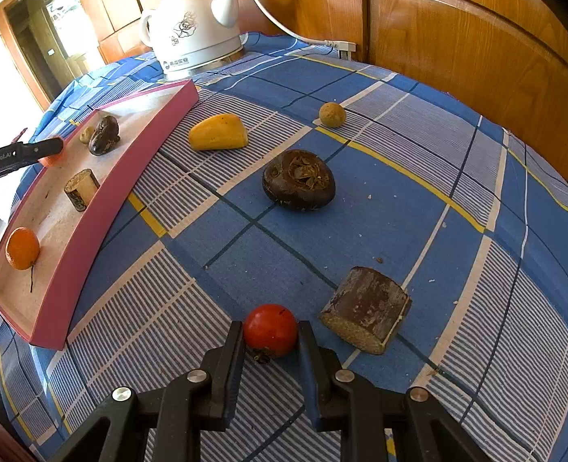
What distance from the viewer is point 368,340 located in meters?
0.093

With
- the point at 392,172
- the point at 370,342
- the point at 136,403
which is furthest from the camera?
the point at 392,172

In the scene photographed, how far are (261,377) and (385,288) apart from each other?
0.072m

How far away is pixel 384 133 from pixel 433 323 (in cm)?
16.5

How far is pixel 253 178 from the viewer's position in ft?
0.585

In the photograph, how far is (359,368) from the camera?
10.6 cm

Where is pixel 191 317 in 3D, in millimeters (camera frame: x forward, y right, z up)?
(124, -50, -47)

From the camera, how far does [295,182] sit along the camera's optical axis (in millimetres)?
147

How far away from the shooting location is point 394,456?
7.5cm

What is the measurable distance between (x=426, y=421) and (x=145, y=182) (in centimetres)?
23.3

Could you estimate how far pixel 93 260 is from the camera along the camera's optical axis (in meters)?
0.144

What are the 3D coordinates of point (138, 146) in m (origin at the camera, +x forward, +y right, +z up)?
(0.178, -0.122, 0.076)

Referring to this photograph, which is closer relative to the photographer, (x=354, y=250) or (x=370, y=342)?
(x=370, y=342)

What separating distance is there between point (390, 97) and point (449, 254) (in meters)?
0.200

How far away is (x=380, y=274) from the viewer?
9.9 cm

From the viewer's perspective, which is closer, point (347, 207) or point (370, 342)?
point (370, 342)

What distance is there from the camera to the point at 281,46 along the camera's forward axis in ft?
1.232

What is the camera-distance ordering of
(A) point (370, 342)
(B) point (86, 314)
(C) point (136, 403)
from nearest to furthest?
(C) point (136, 403) → (A) point (370, 342) → (B) point (86, 314)

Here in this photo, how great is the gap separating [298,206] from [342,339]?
3.16 inches

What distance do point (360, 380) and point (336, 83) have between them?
0.300 meters

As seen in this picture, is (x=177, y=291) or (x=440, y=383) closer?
(x=440, y=383)

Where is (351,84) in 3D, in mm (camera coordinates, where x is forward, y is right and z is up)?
(259, 83, 180)

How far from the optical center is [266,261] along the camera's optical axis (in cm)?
14.1
